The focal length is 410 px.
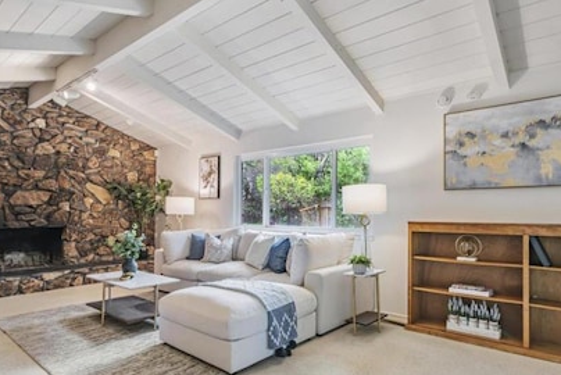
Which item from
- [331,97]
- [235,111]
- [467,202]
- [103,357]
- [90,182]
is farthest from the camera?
[90,182]

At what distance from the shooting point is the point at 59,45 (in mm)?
4062

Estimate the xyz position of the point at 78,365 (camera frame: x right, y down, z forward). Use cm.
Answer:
(-147, 131, 295)

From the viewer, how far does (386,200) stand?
13.3 feet

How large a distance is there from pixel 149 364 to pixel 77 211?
13.7ft

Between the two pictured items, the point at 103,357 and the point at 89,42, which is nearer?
the point at 103,357

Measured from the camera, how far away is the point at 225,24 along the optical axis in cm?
372

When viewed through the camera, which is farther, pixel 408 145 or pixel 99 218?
pixel 99 218

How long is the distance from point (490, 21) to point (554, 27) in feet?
1.79

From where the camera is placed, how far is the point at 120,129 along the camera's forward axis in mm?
6979

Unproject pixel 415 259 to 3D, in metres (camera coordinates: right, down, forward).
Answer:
(1.29, 0.68, 3.75)

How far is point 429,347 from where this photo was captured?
3.23m

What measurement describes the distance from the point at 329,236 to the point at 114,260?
398 centimetres

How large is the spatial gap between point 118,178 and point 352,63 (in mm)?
4750

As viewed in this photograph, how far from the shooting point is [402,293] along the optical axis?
404 centimetres

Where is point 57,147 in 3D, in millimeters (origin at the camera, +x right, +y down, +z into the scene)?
(-3349, -581, 6296)

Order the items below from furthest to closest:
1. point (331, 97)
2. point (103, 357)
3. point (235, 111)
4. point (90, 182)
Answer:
point (90, 182)
point (235, 111)
point (331, 97)
point (103, 357)

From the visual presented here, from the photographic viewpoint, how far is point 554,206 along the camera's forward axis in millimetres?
3224

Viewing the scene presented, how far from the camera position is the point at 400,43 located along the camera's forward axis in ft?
11.2

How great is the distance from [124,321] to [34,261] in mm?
3317

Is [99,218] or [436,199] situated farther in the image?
[99,218]

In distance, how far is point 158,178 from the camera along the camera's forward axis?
7469mm

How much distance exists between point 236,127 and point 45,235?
11.3ft
